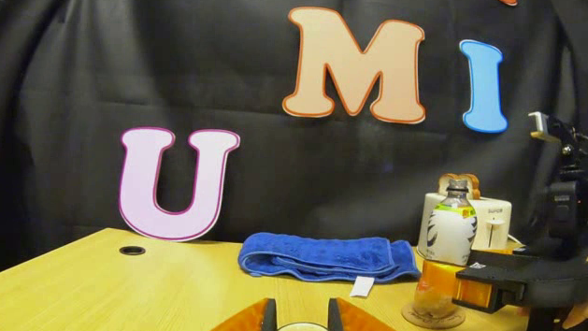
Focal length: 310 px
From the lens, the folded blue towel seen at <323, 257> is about 50.5 cm away.
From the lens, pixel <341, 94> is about 64.9 cm away.
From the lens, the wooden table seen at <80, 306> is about 25.3 cm away.
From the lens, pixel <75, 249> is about 44.5 cm away.
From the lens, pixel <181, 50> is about 66.9 cm away.
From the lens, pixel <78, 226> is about 59.2 cm away.
